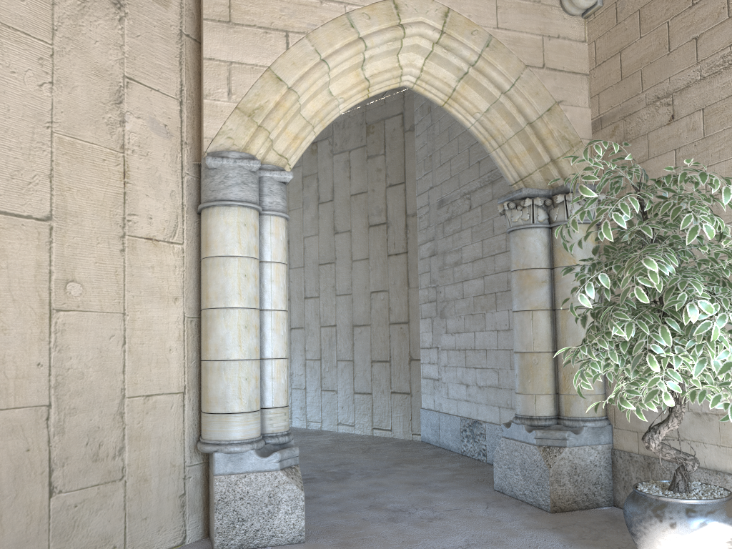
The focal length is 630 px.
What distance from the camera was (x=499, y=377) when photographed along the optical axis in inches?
178

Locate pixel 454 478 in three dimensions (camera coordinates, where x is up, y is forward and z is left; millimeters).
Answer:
(-1143, 4146, -583)

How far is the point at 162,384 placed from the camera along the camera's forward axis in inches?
109

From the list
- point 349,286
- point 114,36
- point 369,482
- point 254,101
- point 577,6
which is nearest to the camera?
point 114,36

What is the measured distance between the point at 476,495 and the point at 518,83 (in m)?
2.33

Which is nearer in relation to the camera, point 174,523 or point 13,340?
point 13,340

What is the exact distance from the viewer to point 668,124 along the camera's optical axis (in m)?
3.03

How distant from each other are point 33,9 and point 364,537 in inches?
100

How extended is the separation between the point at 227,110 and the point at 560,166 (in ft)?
5.96

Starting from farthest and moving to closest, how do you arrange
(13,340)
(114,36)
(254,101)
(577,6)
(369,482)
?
(369,482) > (577,6) > (254,101) > (114,36) > (13,340)

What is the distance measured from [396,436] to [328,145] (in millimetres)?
3157

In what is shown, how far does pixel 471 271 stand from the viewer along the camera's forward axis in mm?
4922

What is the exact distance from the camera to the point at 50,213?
92.8 inches

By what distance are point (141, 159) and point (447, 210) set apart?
10.1 feet

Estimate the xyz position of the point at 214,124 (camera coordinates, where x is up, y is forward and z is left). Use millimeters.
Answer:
(825, 2904, 697)

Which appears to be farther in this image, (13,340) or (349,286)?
(349,286)

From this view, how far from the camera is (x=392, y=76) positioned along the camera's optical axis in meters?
3.38

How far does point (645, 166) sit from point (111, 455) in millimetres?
2816

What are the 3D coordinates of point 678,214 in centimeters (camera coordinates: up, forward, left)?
(29, 205, -101)

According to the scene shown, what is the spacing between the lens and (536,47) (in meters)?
3.49

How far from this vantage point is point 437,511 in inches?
131

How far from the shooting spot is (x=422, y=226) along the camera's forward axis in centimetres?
582

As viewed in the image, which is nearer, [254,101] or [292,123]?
[254,101]
